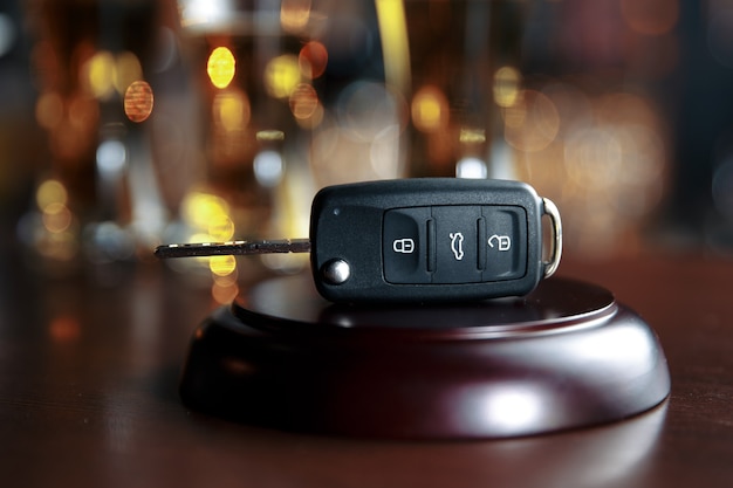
Prompt: how wide would u say the key fob button at (x=405, y=245) is
I need it in cm. Format: JSON
Response: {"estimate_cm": 1.3}

Prompt: What is the true length of the key fob button at (x=405, y=245), not its size in pixels? I need it in cm. Format: JSON
Response: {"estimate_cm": 2.2}

Prompt: What's the end-to-end length of the metal key blade at (x=233, y=248)? I need it in cm. Format: JSON
Response: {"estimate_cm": 4.7}

Prompt: Looking at this photo, what's the depth of the key fob button at (x=405, y=245)? I need it in cm. Format: JSON
Response: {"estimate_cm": 45.0}

Prompt: Next: overall length of the metal key ring loop at (x=556, y=236). I need it in cm. Format: JSON
Response: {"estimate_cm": 2.3}

Prompt: What's the depth to the metal key ring loop at (x=556, y=236)? I need it in cm. Format: JSON
Response: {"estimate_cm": 46.9}

